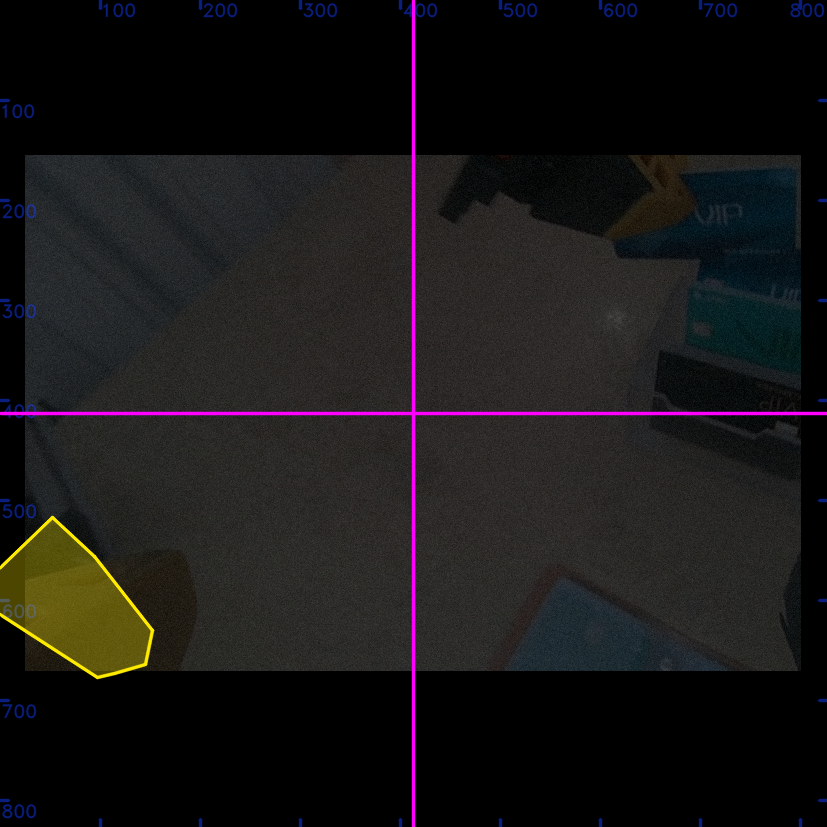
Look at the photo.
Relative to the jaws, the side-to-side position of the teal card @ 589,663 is 2.0 inches to the right.
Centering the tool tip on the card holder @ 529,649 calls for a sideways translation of 0.8 inches to the right.
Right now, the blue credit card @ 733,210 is 9.0 inches from the gripper tips.
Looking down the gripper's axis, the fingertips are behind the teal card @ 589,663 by 5.2 inches.
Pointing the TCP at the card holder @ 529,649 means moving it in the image down.
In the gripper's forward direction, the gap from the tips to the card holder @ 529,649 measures 5.8 inches.
